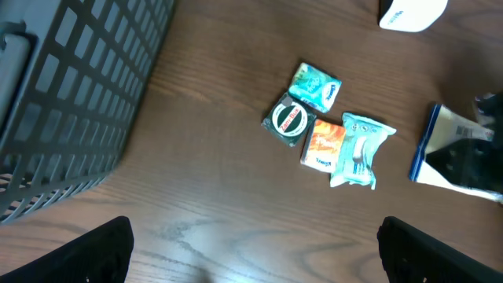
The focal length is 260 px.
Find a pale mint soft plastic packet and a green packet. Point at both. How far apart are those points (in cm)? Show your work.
Pale mint soft plastic packet: at (367, 133), depth ≈ 40.1 cm
Green packet: at (288, 121), depth ≈ 40.2 cm
Difference in the image plane ≈ 12.5 cm
Depth difference = 40.2 − 40.1 = 0.1 cm
Total distance = √(difference in the image plane² + depth difference²) = √(12.5² + 0.1²) = 12.5 cm
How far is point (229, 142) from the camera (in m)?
0.418
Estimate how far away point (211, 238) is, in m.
0.404
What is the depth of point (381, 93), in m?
0.445
